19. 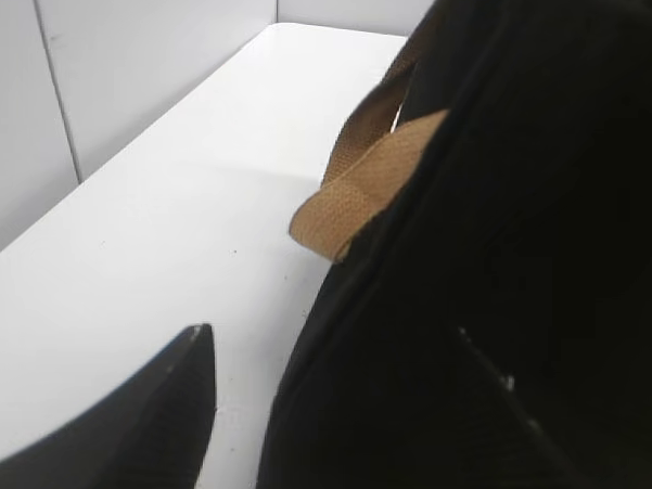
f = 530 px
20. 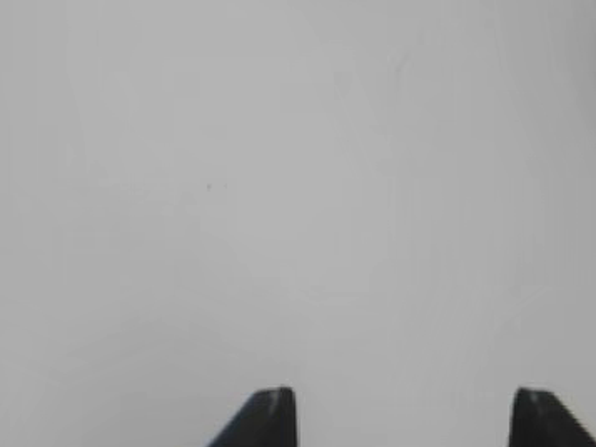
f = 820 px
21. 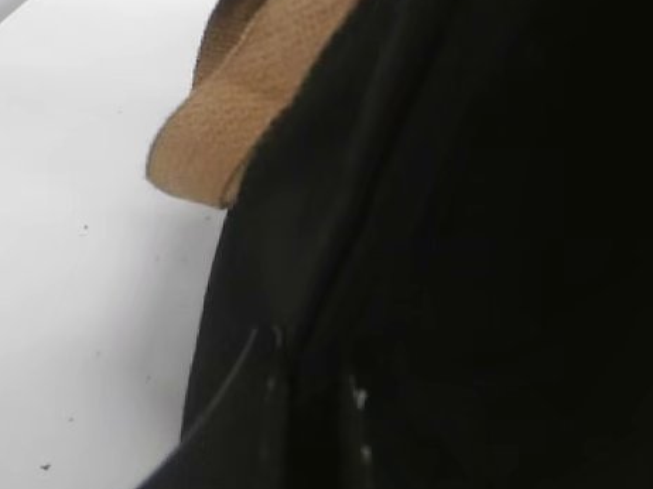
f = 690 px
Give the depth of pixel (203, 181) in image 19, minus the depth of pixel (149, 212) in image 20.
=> -63 millimeters
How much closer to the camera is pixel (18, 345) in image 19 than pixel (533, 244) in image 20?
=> 157 millimeters
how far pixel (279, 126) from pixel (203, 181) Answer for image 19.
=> 106 millimeters
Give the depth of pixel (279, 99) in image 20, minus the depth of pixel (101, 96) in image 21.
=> 169 millimeters
